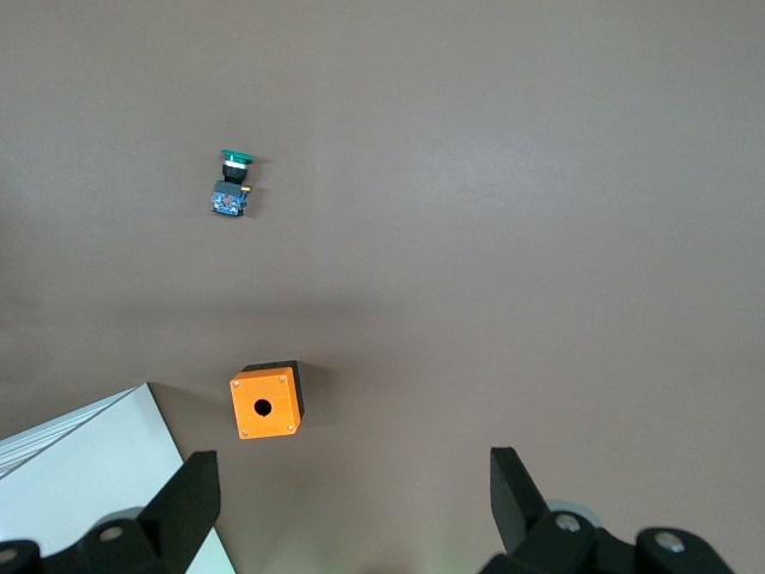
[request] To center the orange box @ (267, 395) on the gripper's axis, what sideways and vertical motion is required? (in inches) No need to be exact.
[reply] left 5 inches; down 5 inches
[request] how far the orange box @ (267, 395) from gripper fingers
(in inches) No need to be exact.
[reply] 17 inches
